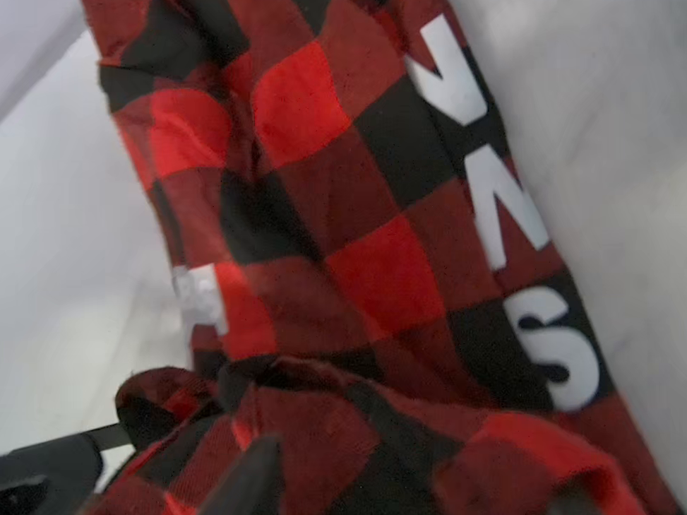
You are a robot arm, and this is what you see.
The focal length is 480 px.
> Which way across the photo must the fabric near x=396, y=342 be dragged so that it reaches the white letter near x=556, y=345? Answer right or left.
right
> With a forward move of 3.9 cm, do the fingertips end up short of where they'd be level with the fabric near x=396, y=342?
yes
